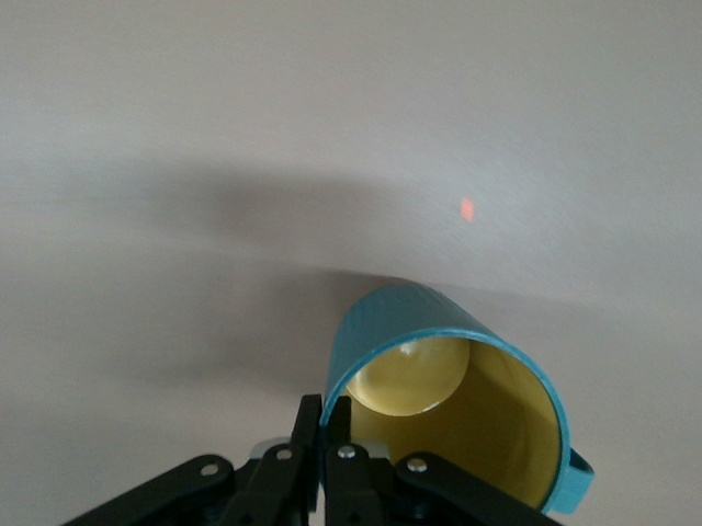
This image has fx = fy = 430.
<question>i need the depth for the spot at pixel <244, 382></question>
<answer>0.249 m from the camera.</answer>
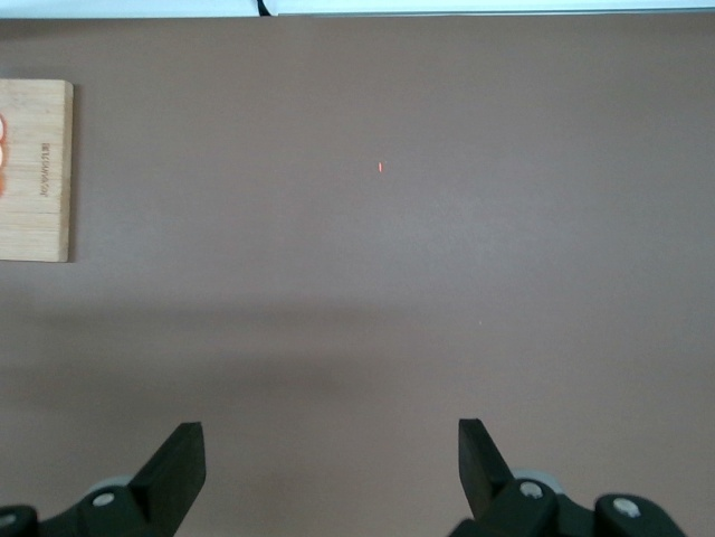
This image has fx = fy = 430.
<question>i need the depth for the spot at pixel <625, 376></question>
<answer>0.523 m from the camera.</answer>
